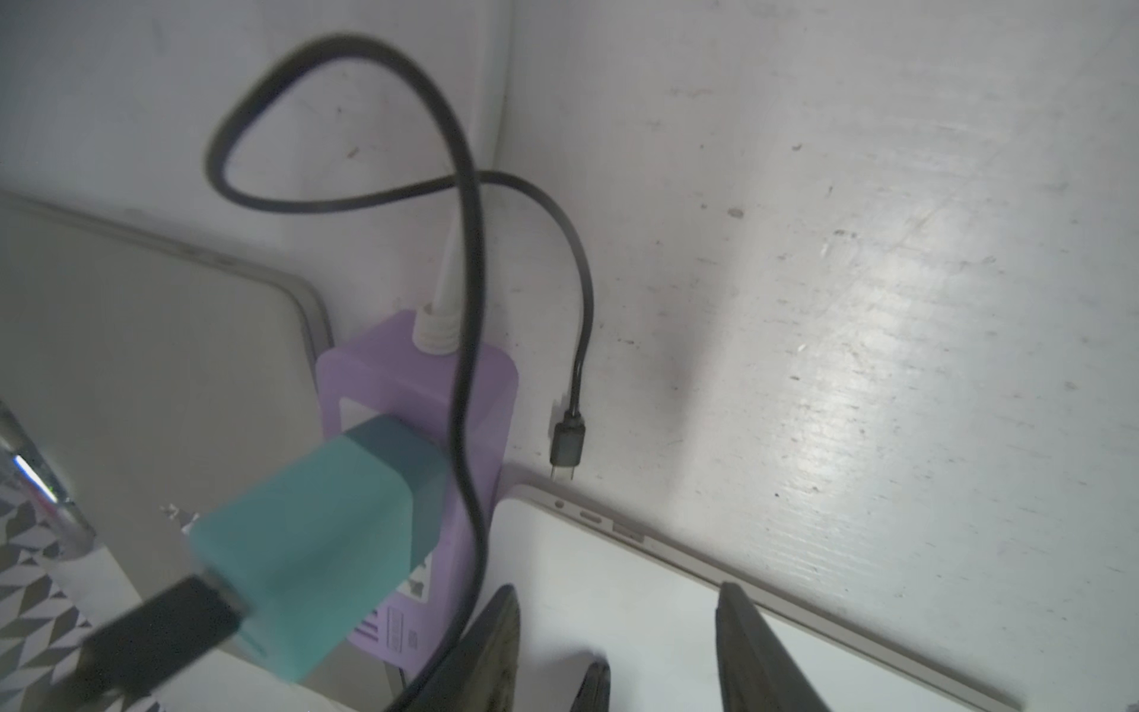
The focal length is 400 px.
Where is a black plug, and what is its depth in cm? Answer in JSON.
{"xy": [567, 446], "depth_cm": 13.0}
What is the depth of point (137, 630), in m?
0.069
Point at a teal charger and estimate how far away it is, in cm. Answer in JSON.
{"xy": [318, 542], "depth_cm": 8.5}
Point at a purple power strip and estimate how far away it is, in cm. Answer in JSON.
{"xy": [377, 377], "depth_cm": 10.7}
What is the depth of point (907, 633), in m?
0.137
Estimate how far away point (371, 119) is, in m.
0.107
